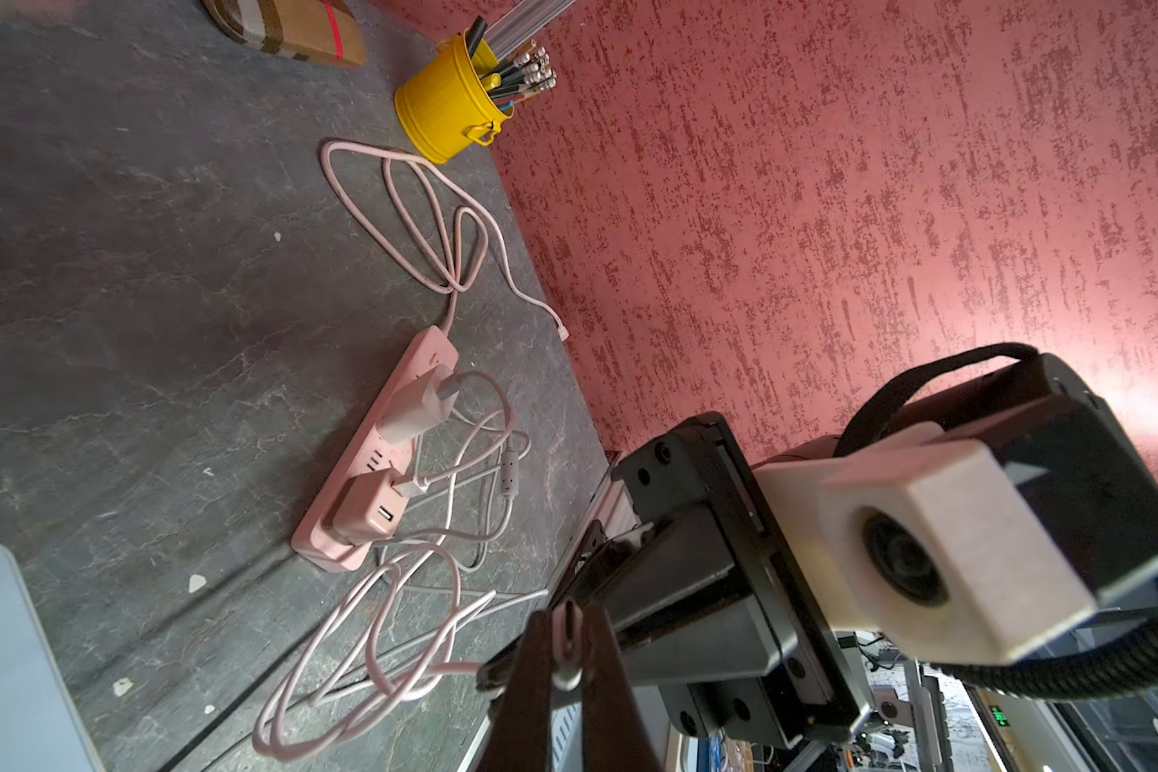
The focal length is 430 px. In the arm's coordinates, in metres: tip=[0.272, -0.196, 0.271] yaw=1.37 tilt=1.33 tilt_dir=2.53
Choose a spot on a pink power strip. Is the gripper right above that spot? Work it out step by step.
Pink power strip: at (327, 551)
Going straight down, the gripper lands at: (95, 681)
Gap right in the image ≈ 0.076 m
Gap up in the image ≈ 0.071 m
Image right, in the arm's axes = (cos(yaw), sin(yaw)) = (cos(1.37), sin(1.37)) = (0.199, 0.980)
Image up, in the arm's axes = (-sin(yaw), cos(yaw)) = (-0.980, 0.199)
Move = gap right · image right + gap up · image up = 0.076 · (0.199, 0.980) + 0.071 · (-0.980, 0.199) = (-0.054, 0.089) m
New position = tip + move = (0.272, -0.196) + (-0.054, 0.089) = (0.218, -0.107) m
Distance to move = √((-0.054)² + 0.089²) = 0.104 m
Lined up (within 0.02 m)? 0.104 ≥ 0.02, so no
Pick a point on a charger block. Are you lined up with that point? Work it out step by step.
Charger block: at (370, 512)
Going straight down, the gripper lands at: (95, 681)
Gap right in the image ≈ 0.071 m
Gap up in the image ≈ 0.085 m
Image right, in the arm's axes = (cos(yaw), sin(yaw)) = (cos(1.37), sin(1.37)) = (0.199, 0.980)
Image up, in the arm's axes = (-sin(yaw), cos(yaw)) = (-0.980, 0.199)
Move = gap right · image right + gap up · image up = 0.071 · (0.199, 0.980) + 0.085 · (-0.980, 0.199) = (-0.069, 0.086) m
New position = tip + move = (0.272, -0.196) + (-0.069, 0.086) = (0.203, -0.110) m
Distance to move = √((-0.069)² + 0.086²) = 0.110 m
Lined up (within 0.02 m)? 0.110 ≥ 0.02, so no
